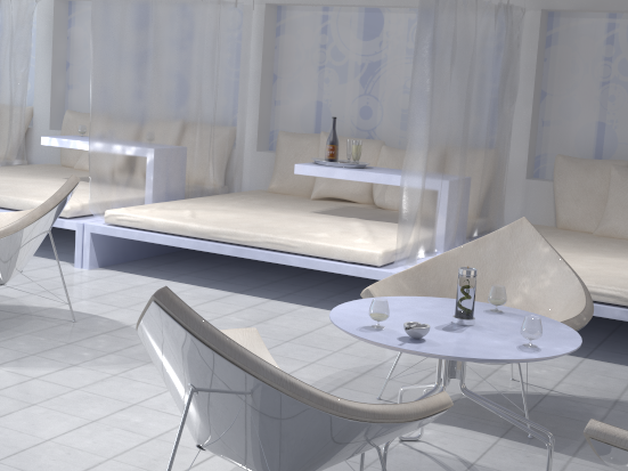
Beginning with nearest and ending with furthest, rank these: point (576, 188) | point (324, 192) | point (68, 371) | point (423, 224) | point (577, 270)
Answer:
point (68, 371) → point (577, 270) → point (423, 224) → point (576, 188) → point (324, 192)

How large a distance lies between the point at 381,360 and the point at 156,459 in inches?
65.4

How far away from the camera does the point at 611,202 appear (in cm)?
672

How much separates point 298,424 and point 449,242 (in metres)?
3.58

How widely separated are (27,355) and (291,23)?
4.37 meters

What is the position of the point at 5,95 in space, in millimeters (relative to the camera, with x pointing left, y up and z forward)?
(2688, 1219, 8651)

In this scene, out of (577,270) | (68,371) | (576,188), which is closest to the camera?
(68,371)

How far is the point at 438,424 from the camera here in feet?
13.2

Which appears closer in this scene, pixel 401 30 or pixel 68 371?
pixel 68 371

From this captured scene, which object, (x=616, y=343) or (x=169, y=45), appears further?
(x=169, y=45)

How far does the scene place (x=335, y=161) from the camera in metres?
6.71

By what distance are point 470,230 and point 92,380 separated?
9.72 ft

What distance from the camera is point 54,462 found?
335cm

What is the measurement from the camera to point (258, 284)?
21.0 ft

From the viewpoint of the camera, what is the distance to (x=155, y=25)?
6.86 metres

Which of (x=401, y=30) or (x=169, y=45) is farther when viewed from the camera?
(x=401, y=30)

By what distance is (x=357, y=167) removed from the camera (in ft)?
21.6

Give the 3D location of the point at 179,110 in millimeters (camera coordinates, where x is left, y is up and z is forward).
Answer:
(976, 910, 7270)

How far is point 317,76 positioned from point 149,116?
1.64 m

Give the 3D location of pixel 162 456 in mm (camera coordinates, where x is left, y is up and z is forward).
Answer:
(520, -757, 3473)

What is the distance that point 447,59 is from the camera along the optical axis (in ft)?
18.4

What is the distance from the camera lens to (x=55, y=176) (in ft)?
26.5

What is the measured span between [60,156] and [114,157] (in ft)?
8.03
